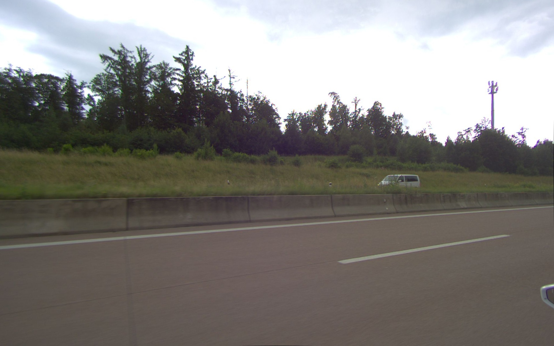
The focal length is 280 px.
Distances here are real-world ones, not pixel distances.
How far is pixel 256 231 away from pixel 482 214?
10.2 meters

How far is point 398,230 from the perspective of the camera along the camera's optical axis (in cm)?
797

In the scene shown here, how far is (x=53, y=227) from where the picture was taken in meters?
6.73

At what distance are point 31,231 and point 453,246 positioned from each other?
373 inches

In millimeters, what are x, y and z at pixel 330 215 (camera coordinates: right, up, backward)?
(1906, -1450, -10604)

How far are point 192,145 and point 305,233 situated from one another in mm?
54253

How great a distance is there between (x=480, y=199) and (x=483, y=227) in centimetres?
922

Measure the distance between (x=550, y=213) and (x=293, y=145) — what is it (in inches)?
2217

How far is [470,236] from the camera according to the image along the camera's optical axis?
7.31m

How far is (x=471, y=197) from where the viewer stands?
52.6 feet

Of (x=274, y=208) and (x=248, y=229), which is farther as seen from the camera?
(x=274, y=208)

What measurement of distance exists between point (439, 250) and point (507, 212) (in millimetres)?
9803

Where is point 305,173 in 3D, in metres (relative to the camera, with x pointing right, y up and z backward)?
(3.95, 0.19, -41.95)

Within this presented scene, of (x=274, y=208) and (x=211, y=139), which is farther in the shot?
(x=211, y=139)

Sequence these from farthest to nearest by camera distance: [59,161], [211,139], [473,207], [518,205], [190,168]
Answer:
[211,139]
[190,168]
[59,161]
[518,205]
[473,207]

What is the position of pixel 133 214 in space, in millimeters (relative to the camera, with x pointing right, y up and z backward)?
(-3933, -1023, -7663)

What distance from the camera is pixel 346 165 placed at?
5034 centimetres

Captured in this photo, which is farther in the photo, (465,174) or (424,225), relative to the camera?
(465,174)

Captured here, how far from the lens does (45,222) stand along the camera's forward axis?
669 cm

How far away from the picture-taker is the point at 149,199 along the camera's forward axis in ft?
25.9

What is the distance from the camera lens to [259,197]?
9555 mm

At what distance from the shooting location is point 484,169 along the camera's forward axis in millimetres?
77818

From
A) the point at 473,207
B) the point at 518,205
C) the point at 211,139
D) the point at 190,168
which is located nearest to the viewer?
the point at 473,207
